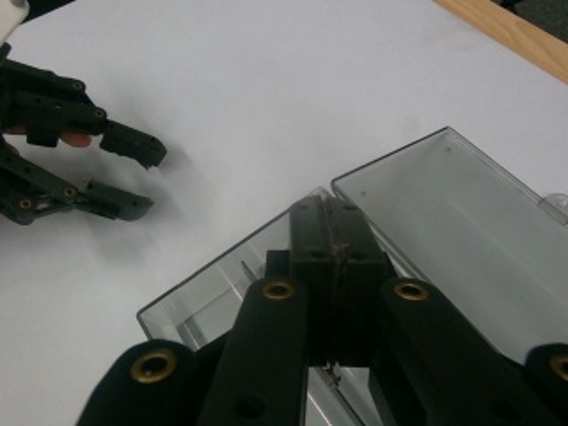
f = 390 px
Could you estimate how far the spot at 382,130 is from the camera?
29.7 centimetres
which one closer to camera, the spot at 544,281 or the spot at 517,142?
the spot at 544,281
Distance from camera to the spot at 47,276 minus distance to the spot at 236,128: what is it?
-4.9 centimetres
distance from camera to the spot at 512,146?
28.2 centimetres
